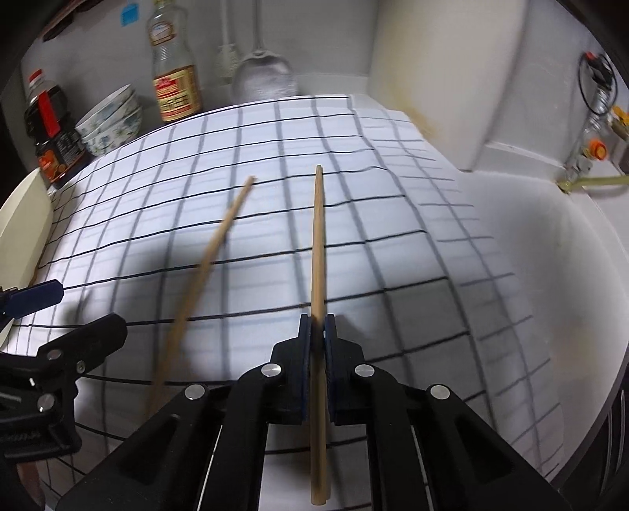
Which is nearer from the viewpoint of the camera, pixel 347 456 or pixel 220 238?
pixel 347 456

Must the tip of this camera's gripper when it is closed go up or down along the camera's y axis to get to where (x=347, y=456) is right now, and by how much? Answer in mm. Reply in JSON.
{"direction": "down", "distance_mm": 54}

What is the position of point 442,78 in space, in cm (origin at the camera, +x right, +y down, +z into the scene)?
(14.9, -22.3, 18.9)

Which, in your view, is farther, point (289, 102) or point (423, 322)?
point (289, 102)

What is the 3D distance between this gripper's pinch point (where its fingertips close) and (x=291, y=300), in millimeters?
26

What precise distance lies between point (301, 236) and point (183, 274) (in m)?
0.086

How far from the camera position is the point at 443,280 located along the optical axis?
0.145 meters

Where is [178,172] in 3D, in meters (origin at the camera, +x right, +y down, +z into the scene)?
(-0.146, -0.102, 0.213)

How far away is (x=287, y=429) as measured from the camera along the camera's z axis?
0.325ft

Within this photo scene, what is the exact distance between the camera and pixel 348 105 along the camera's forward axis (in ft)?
0.863

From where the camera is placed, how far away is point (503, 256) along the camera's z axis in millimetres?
160

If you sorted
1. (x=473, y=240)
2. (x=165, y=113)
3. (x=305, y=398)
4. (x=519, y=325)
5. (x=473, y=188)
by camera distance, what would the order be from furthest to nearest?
(x=165, y=113) > (x=473, y=188) > (x=473, y=240) > (x=519, y=325) > (x=305, y=398)

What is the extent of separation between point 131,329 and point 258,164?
7.07 inches

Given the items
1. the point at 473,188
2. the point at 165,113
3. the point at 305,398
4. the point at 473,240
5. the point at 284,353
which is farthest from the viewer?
the point at 165,113

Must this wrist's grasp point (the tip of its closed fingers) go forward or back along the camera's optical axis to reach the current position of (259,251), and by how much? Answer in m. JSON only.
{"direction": "forward", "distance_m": 0.029}

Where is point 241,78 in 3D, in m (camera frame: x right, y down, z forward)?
(-0.101, -0.260, 0.244)

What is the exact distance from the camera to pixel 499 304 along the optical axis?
136mm

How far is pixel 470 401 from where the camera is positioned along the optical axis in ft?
0.335

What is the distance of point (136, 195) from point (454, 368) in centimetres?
31.1

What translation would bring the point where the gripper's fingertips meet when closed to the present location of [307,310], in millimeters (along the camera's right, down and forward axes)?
(-6, -13, 6)

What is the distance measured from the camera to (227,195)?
0.189m

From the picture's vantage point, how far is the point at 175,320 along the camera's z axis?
0.128 m

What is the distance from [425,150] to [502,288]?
0.620 feet

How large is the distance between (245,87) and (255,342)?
0.322 m

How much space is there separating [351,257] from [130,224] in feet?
0.647

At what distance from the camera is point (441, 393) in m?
0.062

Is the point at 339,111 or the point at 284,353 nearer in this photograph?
the point at 284,353
